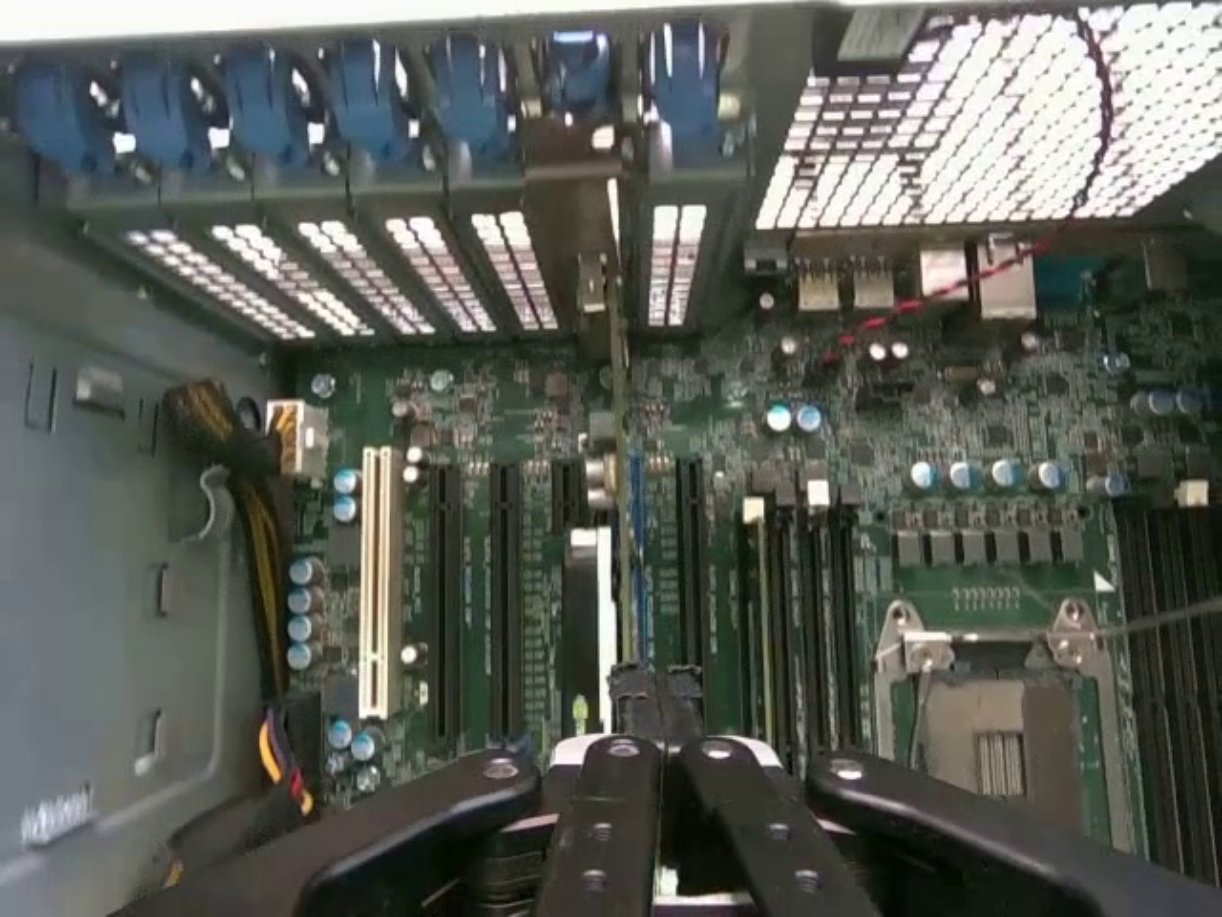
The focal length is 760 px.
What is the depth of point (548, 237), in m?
0.178
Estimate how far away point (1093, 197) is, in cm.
20.6
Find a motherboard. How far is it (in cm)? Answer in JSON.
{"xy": [875, 539], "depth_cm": 24.5}
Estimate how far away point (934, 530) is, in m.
0.244
